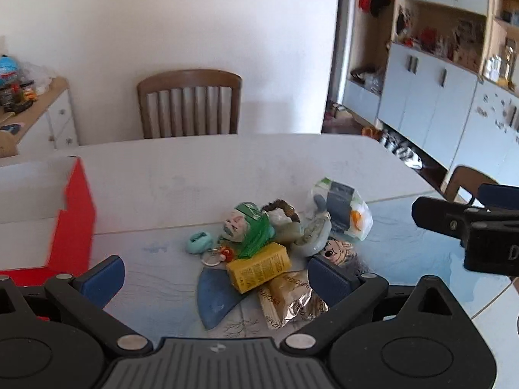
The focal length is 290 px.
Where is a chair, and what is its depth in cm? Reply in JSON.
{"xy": [189, 103], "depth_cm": 123.3}
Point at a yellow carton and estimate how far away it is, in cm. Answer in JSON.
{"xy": [258, 273], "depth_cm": 32.1}
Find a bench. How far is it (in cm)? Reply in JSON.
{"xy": [182, 164], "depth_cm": 57.6}
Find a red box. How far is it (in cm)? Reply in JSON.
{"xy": [74, 225], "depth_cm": 33.0}
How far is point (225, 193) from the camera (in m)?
0.500
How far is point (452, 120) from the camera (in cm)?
154.8
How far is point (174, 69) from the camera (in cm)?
118.4
